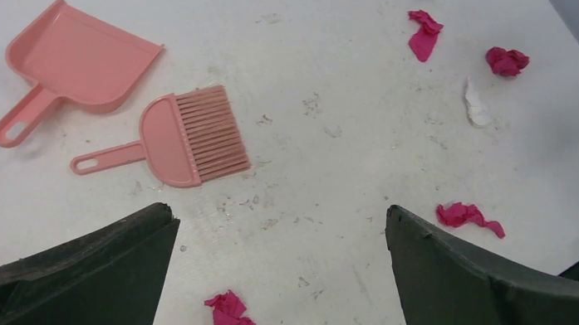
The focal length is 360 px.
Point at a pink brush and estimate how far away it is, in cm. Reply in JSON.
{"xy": [190, 137], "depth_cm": 43.6}
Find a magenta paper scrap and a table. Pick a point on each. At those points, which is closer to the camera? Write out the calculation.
Magenta paper scrap: at (229, 316), depth ≈ 37.8 cm
Table: at (340, 91), depth ≈ 50.2 cm
Depths: 37.8 < 50.2
Closer to the camera: magenta paper scrap
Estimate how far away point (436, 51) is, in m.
0.557
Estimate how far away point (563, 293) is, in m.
0.059
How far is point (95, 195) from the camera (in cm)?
40.2
